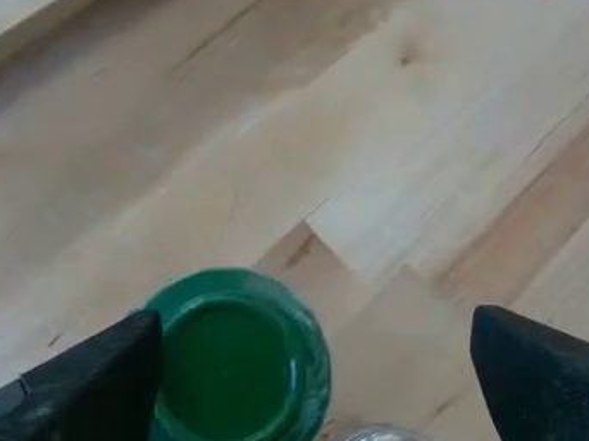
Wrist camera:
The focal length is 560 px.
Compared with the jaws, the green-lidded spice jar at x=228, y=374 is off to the left.
